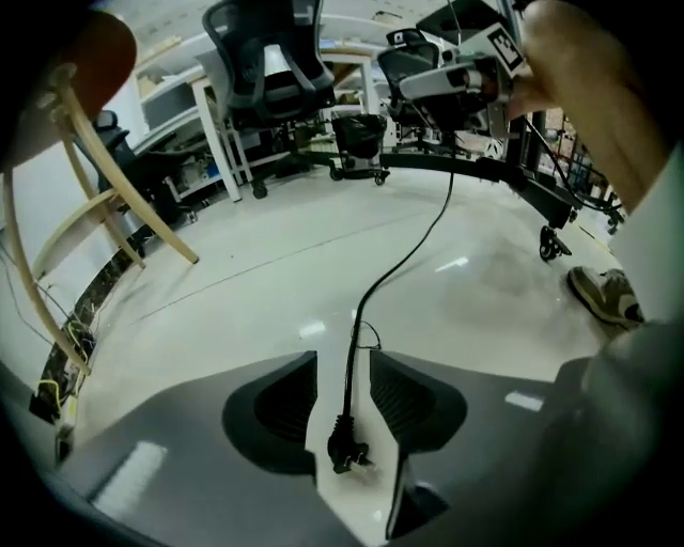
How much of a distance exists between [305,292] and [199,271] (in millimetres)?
297

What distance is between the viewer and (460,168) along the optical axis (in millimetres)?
360

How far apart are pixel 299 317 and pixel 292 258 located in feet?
0.423

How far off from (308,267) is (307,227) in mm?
151

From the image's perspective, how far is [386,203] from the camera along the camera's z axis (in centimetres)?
40.3

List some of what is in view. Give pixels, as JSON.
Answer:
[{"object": "thin black cable", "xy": [344, 442]}]

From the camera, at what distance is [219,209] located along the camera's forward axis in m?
0.751

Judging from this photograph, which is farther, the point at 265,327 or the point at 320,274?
the point at 320,274

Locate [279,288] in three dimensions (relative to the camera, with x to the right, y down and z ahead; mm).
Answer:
(-91, 22, 225)

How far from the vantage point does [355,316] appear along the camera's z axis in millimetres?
176

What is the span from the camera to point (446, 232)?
272 millimetres

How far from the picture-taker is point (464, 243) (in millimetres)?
242

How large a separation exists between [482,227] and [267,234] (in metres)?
0.493

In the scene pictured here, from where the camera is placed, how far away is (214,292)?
242 millimetres

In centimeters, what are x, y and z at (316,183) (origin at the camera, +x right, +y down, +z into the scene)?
(-12.4, -45.0, 72.9)

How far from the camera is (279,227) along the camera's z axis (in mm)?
391

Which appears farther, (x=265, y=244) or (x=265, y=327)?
(x=265, y=244)
